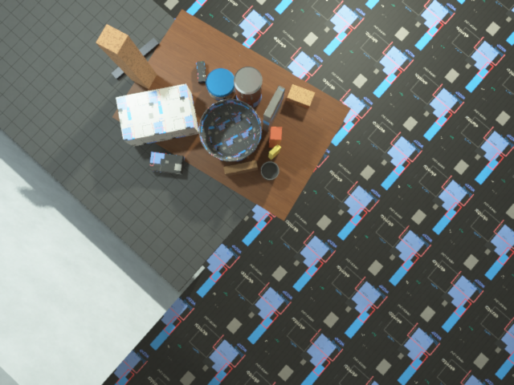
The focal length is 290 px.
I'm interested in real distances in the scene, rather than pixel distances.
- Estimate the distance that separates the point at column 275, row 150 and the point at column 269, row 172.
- ~8.5 cm
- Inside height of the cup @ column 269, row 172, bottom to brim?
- ~3.4 cm
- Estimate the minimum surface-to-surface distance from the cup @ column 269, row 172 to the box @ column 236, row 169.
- ~0.9 cm
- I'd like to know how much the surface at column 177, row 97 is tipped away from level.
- ~0°
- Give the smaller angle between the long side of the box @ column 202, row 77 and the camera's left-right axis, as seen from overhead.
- ~85°
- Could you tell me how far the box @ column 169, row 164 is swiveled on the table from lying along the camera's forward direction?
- ~84°
